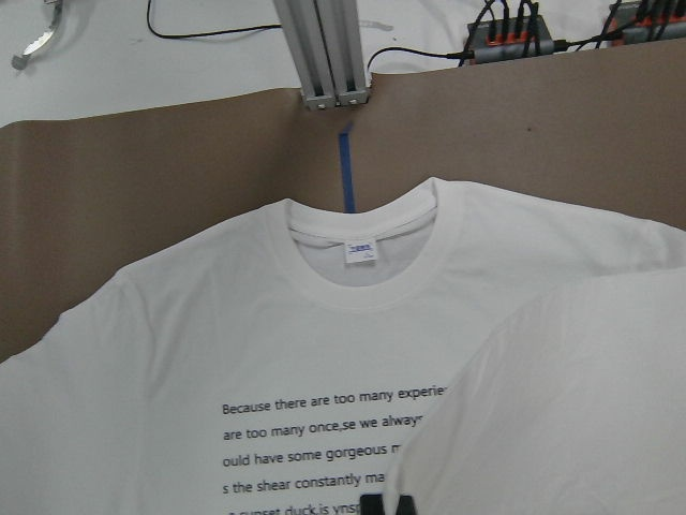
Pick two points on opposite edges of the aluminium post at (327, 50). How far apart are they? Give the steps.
Real span ≈ 6.1 cm
Edge pixels: (292, 56), (361, 45)
Span in the image = √((361 - 292)² + (56 - 45)²) = 70 px
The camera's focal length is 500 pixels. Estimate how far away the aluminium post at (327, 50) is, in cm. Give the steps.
Depth = focal length · real span / span in the image = 500 · 6.1 / 70 = 43.6 cm
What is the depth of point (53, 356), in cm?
48.9
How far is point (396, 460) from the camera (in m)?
0.427
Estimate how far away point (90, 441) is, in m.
0.467
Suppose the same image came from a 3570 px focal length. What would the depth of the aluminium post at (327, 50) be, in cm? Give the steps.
Depth = focal length · real span / span in the image = 3570 · 6.1 / 70 = 311.1 cm
